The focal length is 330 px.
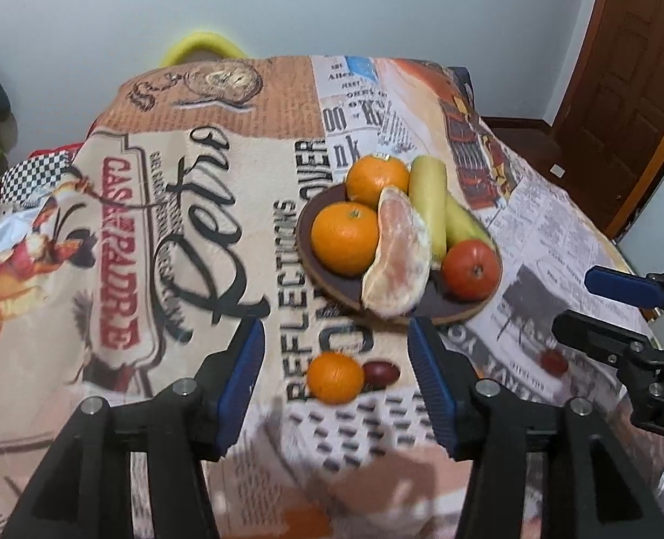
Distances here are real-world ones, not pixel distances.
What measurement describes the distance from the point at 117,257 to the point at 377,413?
0.253 m

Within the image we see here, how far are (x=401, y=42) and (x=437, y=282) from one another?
134.0 centimetres

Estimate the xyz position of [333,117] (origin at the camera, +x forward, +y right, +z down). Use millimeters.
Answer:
(442, 2, -217)

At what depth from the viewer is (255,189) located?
1.145 ft

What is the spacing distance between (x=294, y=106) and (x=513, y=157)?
355 millimetres

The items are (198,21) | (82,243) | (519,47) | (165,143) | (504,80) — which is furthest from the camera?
(504,80)

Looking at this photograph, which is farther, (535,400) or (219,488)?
(535,400)

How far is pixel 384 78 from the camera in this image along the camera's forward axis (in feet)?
1.610

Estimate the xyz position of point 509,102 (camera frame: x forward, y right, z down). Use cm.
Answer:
(160.6, 107.6, -98.8)

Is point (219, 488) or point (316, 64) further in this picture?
point (316, 64)

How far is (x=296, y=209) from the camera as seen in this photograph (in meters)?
0.336

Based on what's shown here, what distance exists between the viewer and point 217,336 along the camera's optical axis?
0.773 ft

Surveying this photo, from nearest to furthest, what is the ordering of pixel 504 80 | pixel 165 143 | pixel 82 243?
pixel 82 243
pixel 165 143
pixel 504 80

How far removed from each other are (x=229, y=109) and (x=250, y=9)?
0.872 m

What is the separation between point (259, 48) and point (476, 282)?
1227mm

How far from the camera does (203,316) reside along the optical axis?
9.63 inches

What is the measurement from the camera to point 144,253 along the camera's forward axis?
0.915ft

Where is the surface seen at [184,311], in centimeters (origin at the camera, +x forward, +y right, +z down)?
(24.5, -11.7, 3.5)

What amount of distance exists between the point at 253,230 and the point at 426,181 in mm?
167

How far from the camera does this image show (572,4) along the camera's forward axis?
42.18 inches

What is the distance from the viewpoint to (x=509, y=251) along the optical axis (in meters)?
0.313

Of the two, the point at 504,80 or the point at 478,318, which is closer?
the point at 478,318

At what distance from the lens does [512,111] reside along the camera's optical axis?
1679 mm
